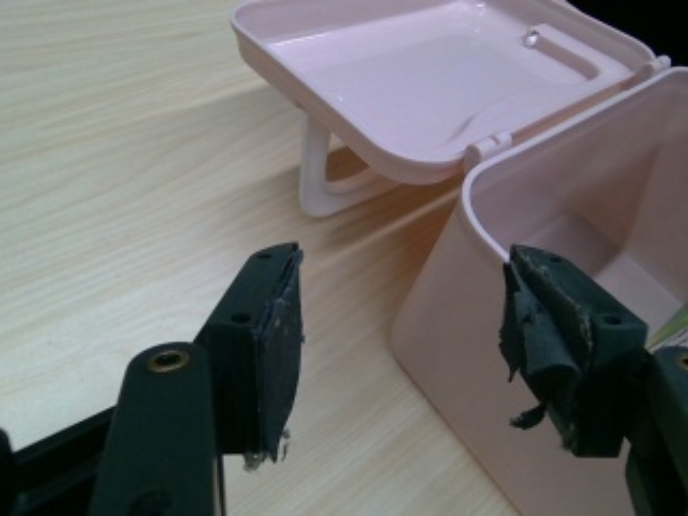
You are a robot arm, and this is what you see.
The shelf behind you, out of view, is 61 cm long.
(1) How far into the scene is the point at 78,155, counting from the camera (centimetres)? Reply in plain English.
Solution: It's about 30.6 cm away.
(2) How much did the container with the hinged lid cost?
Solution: Can't tell from the photo
(3) depth from camera for the pink box located at 652,194
Use centimetres. Reply in plain English.
Solution: 30.6 cm.
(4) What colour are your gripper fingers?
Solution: Black
(5) distance camera the point at 353,121
Use centimetres. Reply in plain English.
Solution: About 19.7 cm.
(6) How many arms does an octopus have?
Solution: Eight
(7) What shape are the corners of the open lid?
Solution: Rounded
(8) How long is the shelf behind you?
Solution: 61 cm
